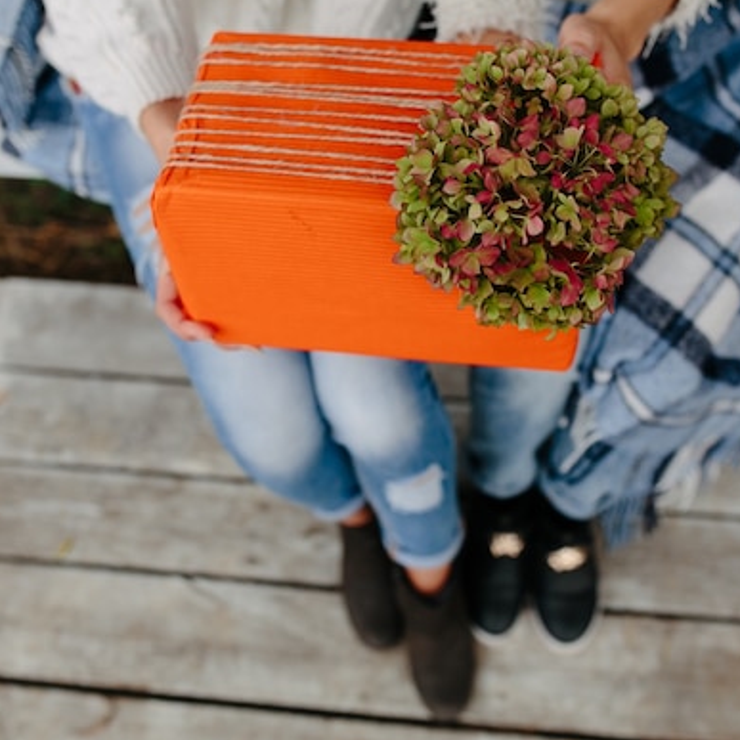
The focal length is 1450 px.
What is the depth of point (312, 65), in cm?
109.4
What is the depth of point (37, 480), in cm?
167.4
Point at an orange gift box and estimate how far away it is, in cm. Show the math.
Position in the image: (316, 201)
Edges: (213, 41), (423, 358)
Size in pixels = sqrt((423 - 213)^2 + (358 - 41)^2) = 380 px
Actual size: about 28.4 cm
Distance = focal length * actual size / size in pixels = 1450 * 28.4 / 380 = 108.4 cm
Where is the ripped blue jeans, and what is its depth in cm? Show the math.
Position in the image: (306, 400)
Edges: (77, 102), (452, 557)
Size in pixels = sqrt((452 - 77)^2 + (557 - 102)^2) = 590 px
Actual size: about 54.5 cm
Distance = focal length * actual size / size in pixels = 1450 * 54.5 / 590 = 133.9 cm
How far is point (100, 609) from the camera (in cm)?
159.7
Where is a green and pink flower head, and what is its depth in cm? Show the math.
Position in the image: (532, 188)
Edges: (478, 318), (586, 62)
Size in pixels = sqrt((586 - 478)^2 + (318 - 62)^2) = 278 px
Actual size: about 18.7 cm
Distance = focal length * actual size / size in pixels = 1450 * 18.7 / 278 = 97.5 cm
